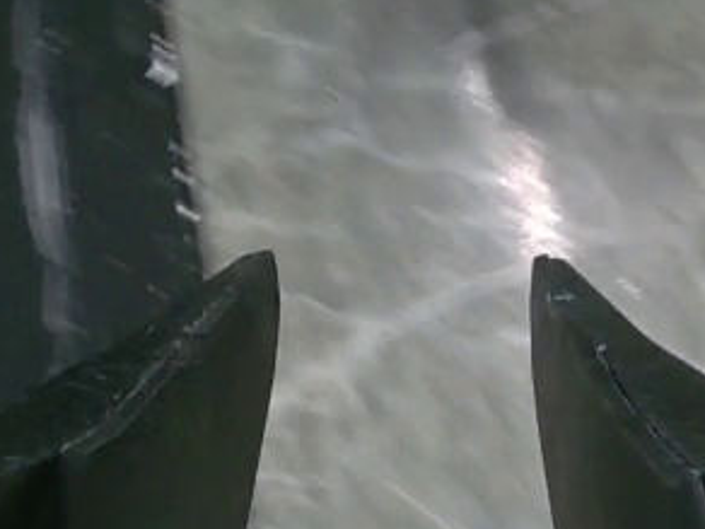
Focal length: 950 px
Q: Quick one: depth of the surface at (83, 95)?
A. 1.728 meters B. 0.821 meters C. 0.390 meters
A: C
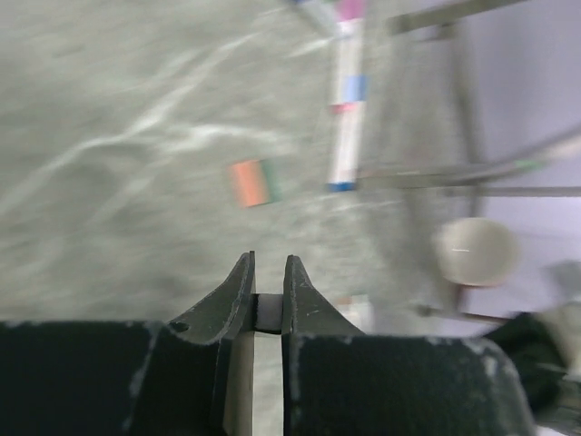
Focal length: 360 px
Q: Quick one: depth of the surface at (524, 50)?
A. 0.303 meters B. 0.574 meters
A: B
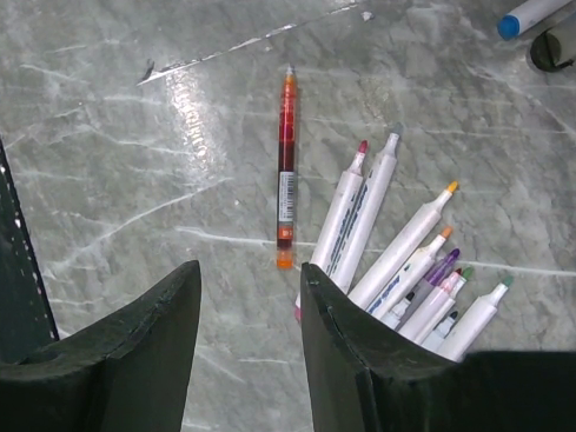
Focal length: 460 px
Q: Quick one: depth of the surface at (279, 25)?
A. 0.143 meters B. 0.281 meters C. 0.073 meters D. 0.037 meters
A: B
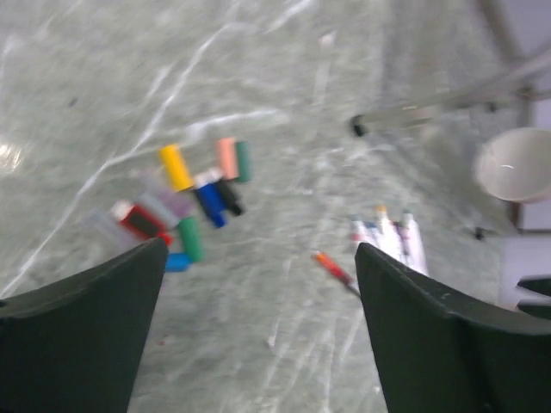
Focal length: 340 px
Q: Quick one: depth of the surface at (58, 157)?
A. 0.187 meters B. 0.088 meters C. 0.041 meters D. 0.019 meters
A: A
